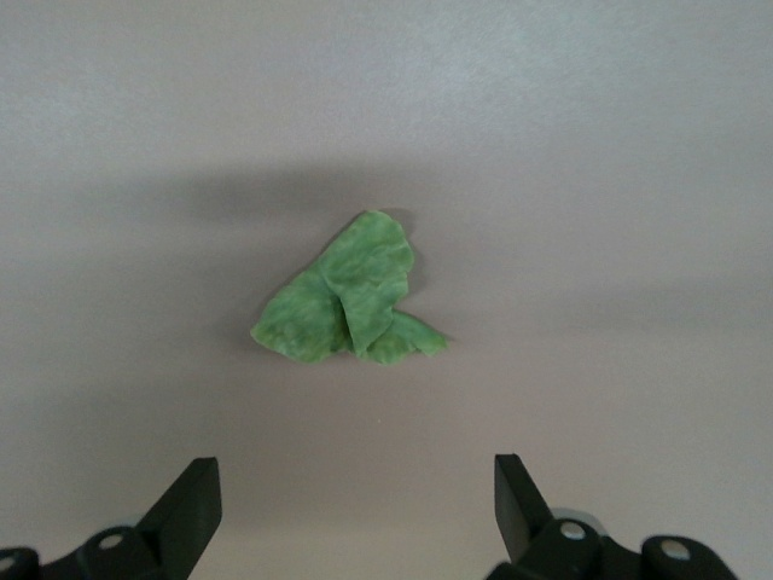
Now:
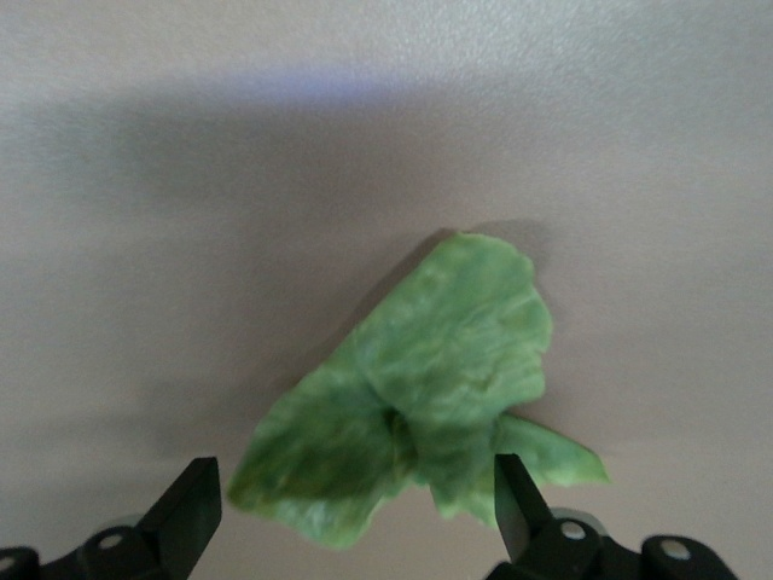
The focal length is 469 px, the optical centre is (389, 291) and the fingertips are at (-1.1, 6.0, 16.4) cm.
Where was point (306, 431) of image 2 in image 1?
[292, 304]
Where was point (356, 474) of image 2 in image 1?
[316, 327]
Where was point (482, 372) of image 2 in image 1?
[377, 278]
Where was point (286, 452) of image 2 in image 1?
[284, 312]
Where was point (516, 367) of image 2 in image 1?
[393, 277]
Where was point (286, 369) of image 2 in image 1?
[286, 277]
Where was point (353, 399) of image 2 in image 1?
[317, 288]
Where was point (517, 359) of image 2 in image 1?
[395, 273]
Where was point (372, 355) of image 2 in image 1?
[327, 266]
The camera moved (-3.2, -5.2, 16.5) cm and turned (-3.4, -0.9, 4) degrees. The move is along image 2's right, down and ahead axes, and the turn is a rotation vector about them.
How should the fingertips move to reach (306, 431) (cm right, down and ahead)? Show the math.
In image 1: (292, 304)
Lens distortion: small
Without the rotation = (292, 304) rotated by (3.4, 0.9, -4) degrees = (300, 283)
Shift in y = 283 − 431 = -148 px
Pixels from centre = 283 − 291 = -8 px
Depth = (focal length × move down − pixels from centre × move ahead) ÷ shift = (469 × (-5.2) − (-8) × 16.5) ÷ (-148) = (-2438.8 − (-132)) ÷ (-148) = -2306.8 ÷ (-148) = 15.6 cm
Right of the camera = (x − centre x) × depth ÷ focal length = (306 − 389) × 15.6 ÷ 469 = -2.8 cm
Down from the camera = (y − centre y) × depth ÷ focal length = (431 − 291) × 15.6 ÷ 469 = 4.7 cm
Offset = (right, down, depth) − fingertips = (-2.8, 4.7, 15.6) − (-1.1, 6.0, 16.4) = (-1.7, -1.3, -0.8) cm
Is that point where the fingertips would close? maybe
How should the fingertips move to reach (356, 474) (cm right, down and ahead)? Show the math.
In image 1: (316, 327)
Lens distortion: small
Without the rotation = (316, 327) rotated by (3.4, 0.9, -4) degrees = (325, 304)
Shift in y = 304 − 474 = -170 px
Pixels from centre = 304 − 291 = 13 px
Depth = (focal length × move down − pixels from centre × move ahead) ÷ shift = (469 × (-5.2) − 13 × 16.5) ÷ (-170) = (-2438.8 − 214.5) ÷ (-170) = -2653.3 ÷ (-170) = 15.6 cm
Right of the camera = (x − centre x) × depth ÷ focal length = (356 − 389) × 15.6 ÷ 469 = -1.1 cm
Down from the camera = (y − centre y) × depth ÷ focal length = (474 − 291) × 15.6 ÷ 469 = 6.1 cm
Offset = (right, down, depth) − fingertips = (-1.1, 6.1, 15.6) − (-1.1, 6.0, 16.4) = (0.0, 0.1, -0.8) cm
Is that point where the fingertips would close? yes
